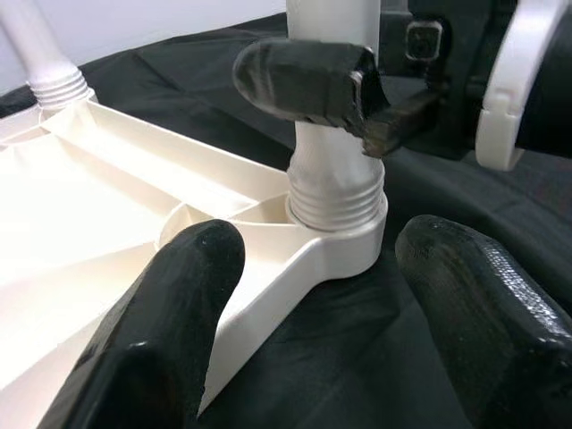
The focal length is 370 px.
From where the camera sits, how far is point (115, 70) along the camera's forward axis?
43.9 cm

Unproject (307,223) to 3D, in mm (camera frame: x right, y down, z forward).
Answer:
(8, 4, 175)

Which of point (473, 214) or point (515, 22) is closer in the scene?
point (515, 22)

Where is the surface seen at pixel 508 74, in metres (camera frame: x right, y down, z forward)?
(0.059, -0.038, 0.098)

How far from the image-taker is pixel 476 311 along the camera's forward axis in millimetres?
64

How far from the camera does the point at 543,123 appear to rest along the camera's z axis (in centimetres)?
10.2

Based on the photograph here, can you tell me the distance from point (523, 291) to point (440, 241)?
2.2 centimetres

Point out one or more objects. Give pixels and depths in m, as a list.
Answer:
- threaded socket [340,233]: 0.172 m

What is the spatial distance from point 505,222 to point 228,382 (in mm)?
172

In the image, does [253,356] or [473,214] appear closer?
[253,356]

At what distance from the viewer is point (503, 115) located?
10.2 cm

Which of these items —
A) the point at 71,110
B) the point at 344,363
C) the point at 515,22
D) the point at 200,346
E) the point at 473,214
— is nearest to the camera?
the point at 200,346

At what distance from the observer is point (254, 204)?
0.676 feet

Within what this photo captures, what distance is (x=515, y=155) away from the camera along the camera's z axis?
0.112 m

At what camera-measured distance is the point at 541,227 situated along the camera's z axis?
0.660 feet

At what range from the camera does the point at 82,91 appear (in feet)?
1.145

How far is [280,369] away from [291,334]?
1.7cm

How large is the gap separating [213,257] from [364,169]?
0.313 ft
